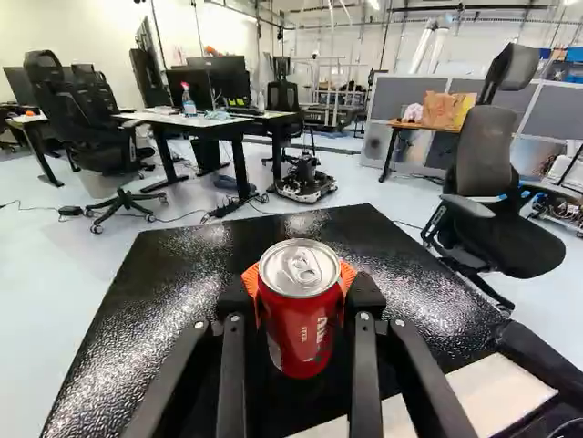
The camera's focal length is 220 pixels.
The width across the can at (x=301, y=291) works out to 5 cm.
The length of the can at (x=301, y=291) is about 11 cm.
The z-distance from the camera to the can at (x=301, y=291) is 13 cm.
